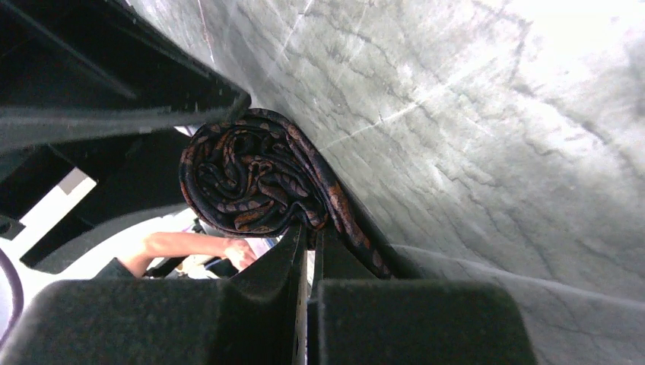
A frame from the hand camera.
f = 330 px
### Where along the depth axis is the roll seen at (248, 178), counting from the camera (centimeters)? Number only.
13.2

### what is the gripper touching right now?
dark patterned rolled-up fabric

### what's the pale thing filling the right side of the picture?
it's a grey and white surface with a marble-like veined look.

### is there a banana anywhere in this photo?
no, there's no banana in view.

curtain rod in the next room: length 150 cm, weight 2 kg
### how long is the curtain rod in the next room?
the curtain rod is 150 cm long.

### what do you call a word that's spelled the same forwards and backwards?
it's called a palindrome.

